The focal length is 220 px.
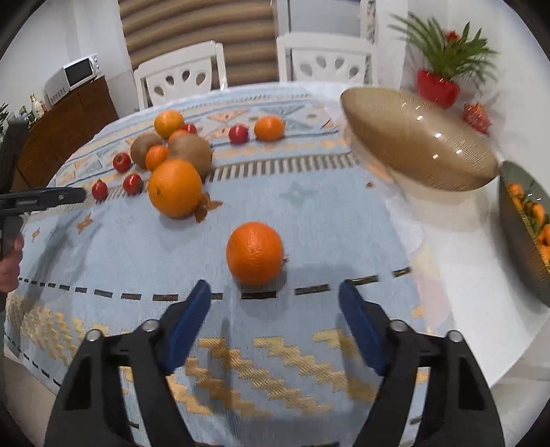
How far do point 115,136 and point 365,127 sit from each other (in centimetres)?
53.8

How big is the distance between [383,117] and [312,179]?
0.748ft

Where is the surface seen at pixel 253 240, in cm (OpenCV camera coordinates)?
(-1.4, 1.1, 14.1)

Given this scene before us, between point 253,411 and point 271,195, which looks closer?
point 253,411

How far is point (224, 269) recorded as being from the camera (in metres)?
0.171

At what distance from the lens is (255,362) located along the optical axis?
0.398 feet

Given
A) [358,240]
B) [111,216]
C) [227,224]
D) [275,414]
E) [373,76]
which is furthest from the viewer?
[373,76]

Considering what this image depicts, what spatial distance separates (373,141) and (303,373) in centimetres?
24.0

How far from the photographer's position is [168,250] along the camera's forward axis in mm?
188

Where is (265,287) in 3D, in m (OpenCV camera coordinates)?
(-0.007, 0.048, 0.159)

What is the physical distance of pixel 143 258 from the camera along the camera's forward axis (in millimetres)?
183

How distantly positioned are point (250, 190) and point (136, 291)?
15.7 cm

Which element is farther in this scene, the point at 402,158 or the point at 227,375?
the point at 402,158

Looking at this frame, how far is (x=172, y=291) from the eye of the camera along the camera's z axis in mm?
160

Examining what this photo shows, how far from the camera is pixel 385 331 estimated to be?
0.069 meters

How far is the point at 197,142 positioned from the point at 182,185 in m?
0.075

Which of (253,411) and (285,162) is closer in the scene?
(253,411)

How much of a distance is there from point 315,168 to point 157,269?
20.3 centimetres

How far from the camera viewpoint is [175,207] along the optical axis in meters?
0.189

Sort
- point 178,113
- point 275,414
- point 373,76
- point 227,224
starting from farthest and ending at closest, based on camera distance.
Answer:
point 373,76 → point 178,113 → point 227,224 → point 275,414

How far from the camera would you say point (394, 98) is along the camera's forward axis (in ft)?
1.022

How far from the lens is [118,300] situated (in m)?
0.153

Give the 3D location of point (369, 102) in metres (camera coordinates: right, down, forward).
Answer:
(0.168, -0.216, 0.313)
